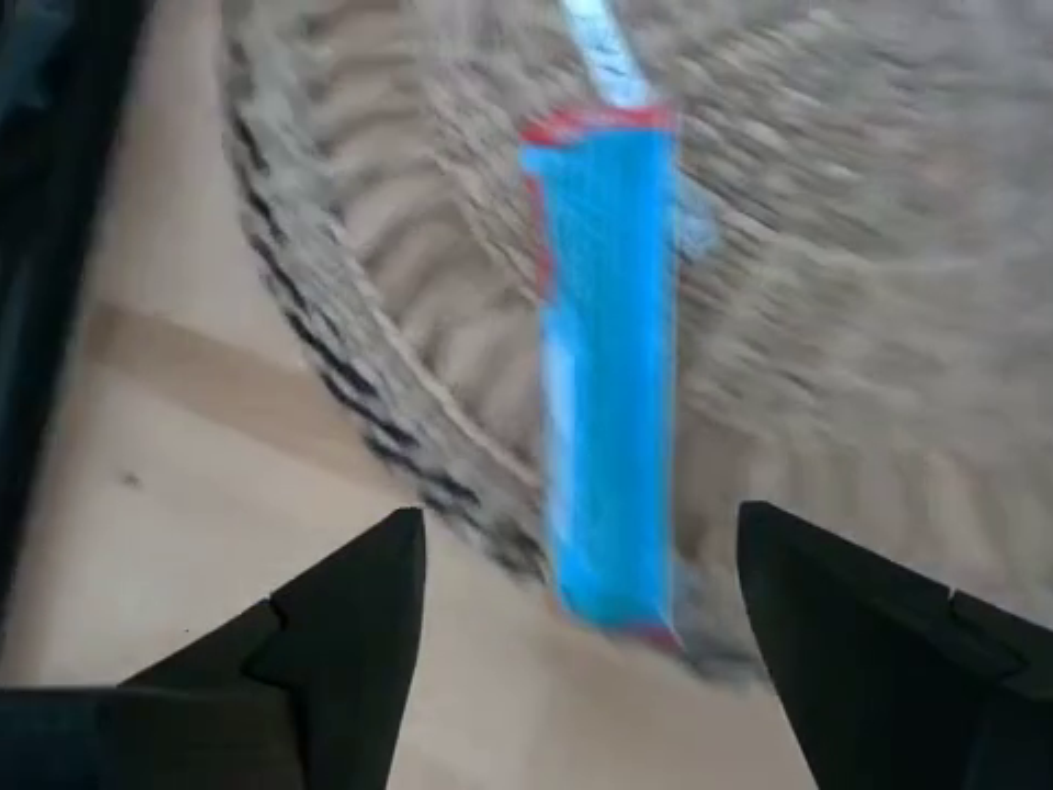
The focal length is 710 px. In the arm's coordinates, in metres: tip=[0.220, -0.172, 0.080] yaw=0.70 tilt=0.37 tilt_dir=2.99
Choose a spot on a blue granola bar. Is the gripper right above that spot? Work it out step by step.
Blue granola bar: at (606, 360)
Going straight down, the gripper lands at: (619, 464)
Error right in the picture ≈ -0.003 m
Error up in the picture ≈ 0.025 m
Picture right, in the arm's axes = (cos(yaw), sin(yaw)) = (cos(0.70), sin(0.70)) = (0.765, 0.644)
Picture up, in the arm's axes = (-sin(yaw), cos(yaw)) = (-0.644, 0.765)
Move = error right · picture right + error up · picture up = -0.003 · (0.765, 0.644) + 0.025 · (-0.644, 0.765) = (-0.018, 0.017) m
Goal = tip + move = (0.220, -0.172) + (-0.018, 0.017) = (0.202, -0.155) m
Length of the move = √((-0.018)² + 0.017²) = 0.025 m
Lined up (within 0.02 m)? 0.025 ≥ 0.02, so no
